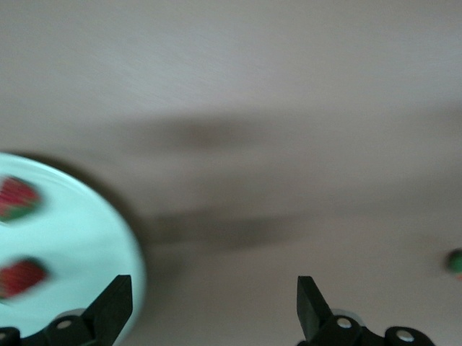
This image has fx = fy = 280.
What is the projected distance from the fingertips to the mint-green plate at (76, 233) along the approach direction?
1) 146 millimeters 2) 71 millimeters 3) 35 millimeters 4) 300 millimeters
2)

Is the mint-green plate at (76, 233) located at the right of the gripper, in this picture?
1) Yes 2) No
2)

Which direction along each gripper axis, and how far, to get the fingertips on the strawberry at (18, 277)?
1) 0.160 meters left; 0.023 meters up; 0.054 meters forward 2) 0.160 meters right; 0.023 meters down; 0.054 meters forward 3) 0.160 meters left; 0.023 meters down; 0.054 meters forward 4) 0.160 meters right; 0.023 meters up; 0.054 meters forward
3)

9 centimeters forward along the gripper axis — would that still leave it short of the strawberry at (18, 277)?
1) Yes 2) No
2)

